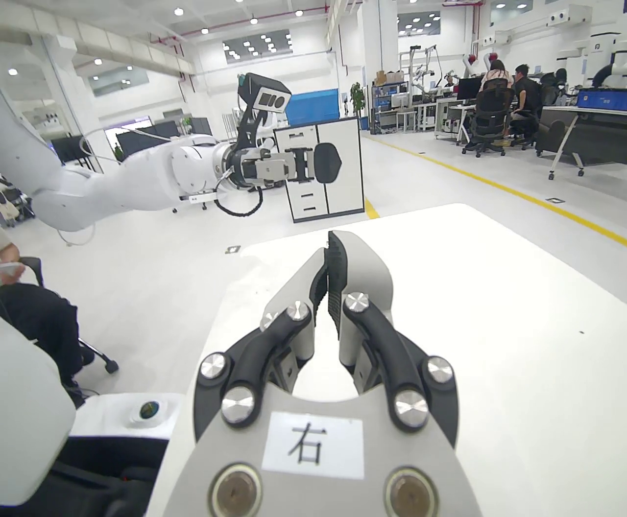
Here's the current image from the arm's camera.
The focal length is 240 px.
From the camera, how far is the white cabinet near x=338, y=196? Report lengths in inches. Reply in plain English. The camera is separated from the white cabinet near x=338, y=196 by 80.5 in.
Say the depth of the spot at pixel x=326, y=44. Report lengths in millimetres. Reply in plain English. Relative to the camera, the spot at pixel x=326, y=44 sits at a depth of 5081 mm.
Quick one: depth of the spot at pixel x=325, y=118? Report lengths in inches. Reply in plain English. The camera is separated from the spot at pixel x=325, y=118 by 74.5 in.
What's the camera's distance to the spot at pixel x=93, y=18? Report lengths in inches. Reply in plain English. The spot at pixel x=93, y=18 appears at a camera distance of 130.1 in.
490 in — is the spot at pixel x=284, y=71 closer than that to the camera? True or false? True
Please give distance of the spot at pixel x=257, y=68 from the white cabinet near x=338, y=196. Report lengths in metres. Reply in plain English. The distance from the spot at pixel x=257, y=68 to the white cabinet near x=338, y=196 is 4.892 m.
